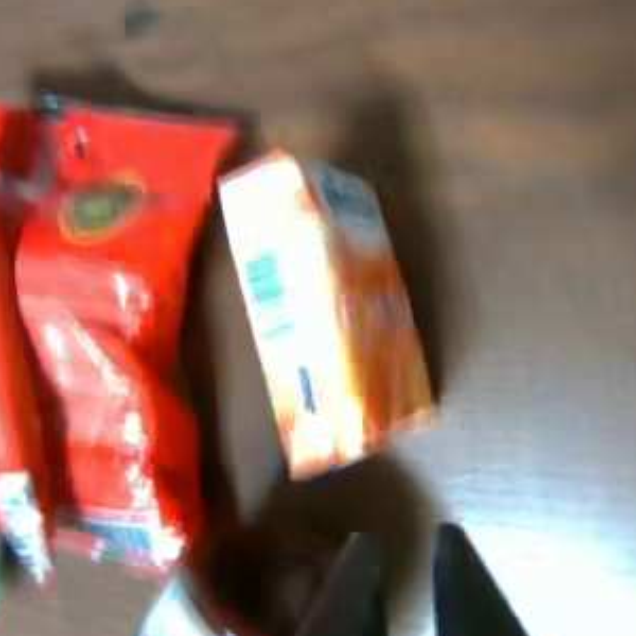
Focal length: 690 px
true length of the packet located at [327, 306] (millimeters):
74
